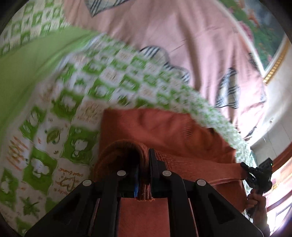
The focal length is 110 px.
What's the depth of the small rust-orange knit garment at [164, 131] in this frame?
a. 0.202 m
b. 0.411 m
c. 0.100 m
a

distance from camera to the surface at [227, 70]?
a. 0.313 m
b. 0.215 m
a

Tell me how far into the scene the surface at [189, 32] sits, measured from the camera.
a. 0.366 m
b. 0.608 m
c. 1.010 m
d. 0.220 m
d

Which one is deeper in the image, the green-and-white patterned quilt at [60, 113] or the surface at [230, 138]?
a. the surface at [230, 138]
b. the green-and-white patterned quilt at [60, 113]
a

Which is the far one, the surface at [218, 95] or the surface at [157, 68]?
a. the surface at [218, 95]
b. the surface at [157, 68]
a

